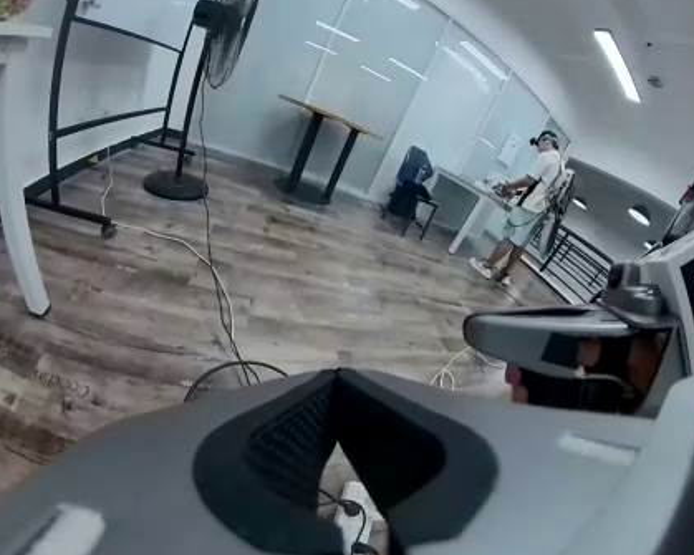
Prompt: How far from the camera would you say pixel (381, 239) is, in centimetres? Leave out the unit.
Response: 214.1

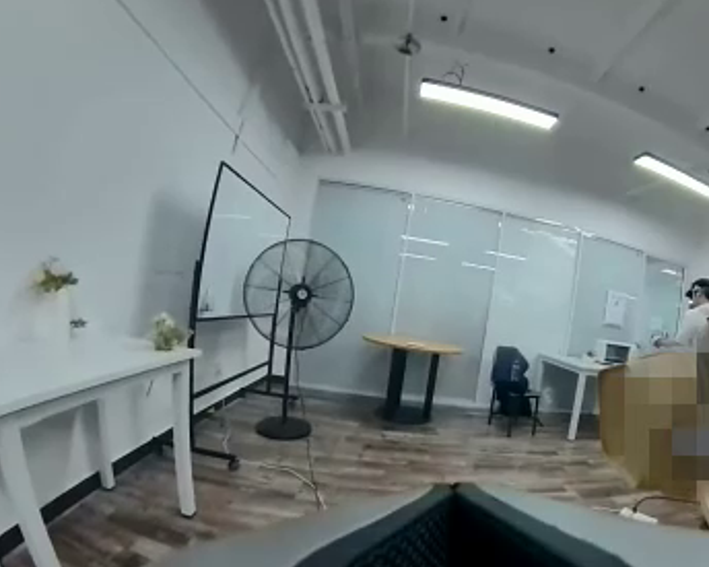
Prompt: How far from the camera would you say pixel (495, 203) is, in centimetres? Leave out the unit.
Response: 357.7

